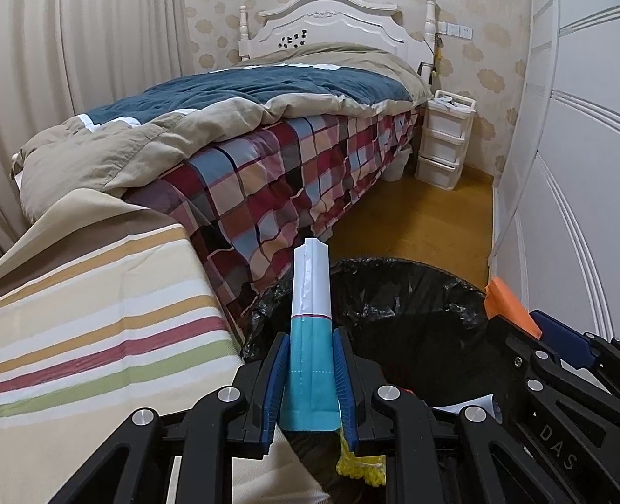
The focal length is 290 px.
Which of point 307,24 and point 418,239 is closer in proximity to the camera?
point 418,239

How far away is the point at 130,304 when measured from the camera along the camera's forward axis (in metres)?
0.174

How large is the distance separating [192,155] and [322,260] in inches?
14.38

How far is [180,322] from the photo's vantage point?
0.164 m

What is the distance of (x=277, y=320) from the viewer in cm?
25.8

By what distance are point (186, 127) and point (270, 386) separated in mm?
416

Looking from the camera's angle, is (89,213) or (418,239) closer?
(89,213)

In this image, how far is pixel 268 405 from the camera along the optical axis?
7.2 centimetres

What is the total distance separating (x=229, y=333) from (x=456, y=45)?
2030 millimetres

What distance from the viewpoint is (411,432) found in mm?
56

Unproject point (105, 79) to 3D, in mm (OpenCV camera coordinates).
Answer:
(-1355, -1184, 1288)

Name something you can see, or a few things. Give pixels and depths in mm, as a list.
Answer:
- bin (405, 300): 306 mm
- striped cloth (73, 328): 153 mm

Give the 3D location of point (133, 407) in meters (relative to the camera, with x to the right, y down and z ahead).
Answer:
(-0.098, 0.084, 0.118)

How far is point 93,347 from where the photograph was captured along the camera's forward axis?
0.144 metres

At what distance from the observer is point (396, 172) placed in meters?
1.574

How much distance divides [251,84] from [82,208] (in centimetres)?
53.9

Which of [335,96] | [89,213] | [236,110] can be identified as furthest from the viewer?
[335,96]

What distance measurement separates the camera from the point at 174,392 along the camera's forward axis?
12.8cm
